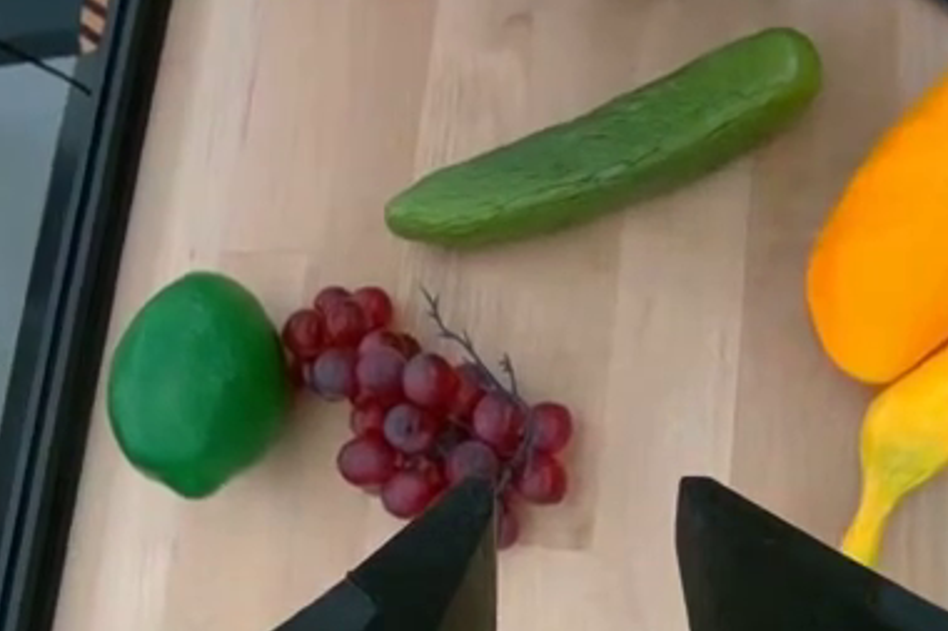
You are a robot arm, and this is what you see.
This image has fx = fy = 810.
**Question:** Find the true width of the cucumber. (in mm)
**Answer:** 34 mm.

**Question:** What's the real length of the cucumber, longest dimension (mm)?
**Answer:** 155 mm.

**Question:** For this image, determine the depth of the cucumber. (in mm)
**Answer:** 281 mm.

